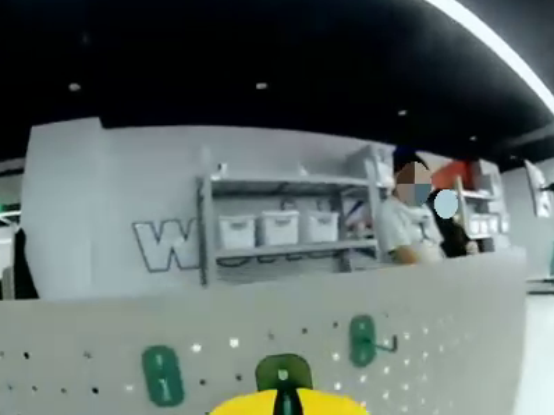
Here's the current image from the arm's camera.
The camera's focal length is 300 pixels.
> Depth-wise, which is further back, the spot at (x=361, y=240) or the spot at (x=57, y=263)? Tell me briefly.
The spot at (x=361, y=240) is deeper.
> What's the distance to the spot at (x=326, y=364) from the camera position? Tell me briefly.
0.20 meters.
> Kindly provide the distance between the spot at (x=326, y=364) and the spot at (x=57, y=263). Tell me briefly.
Roughly 2.60 meters.
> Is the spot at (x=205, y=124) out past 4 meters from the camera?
No
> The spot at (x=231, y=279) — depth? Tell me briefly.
That's 2.64 meters.
